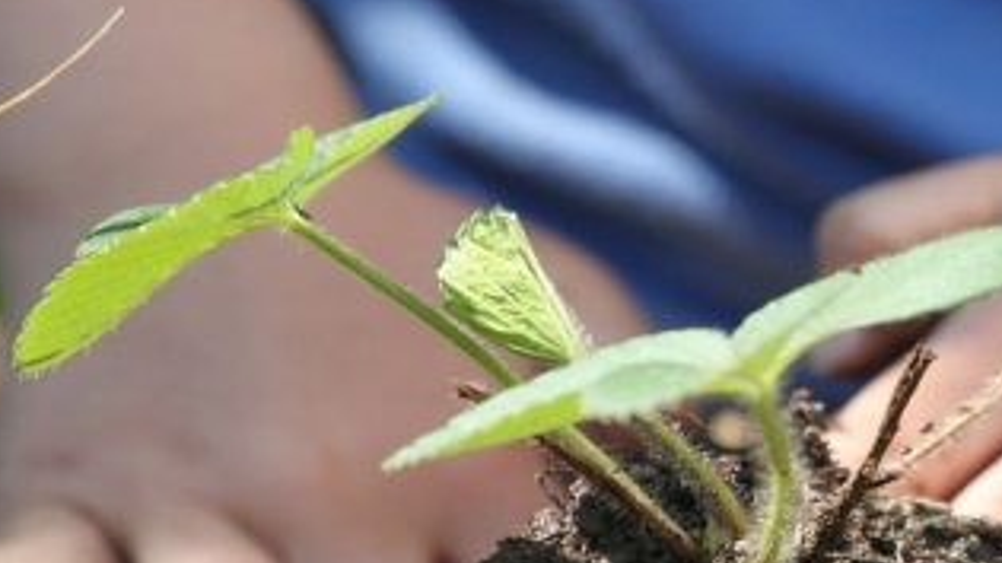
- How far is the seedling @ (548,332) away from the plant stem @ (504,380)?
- 8 mm.
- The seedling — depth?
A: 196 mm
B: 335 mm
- B
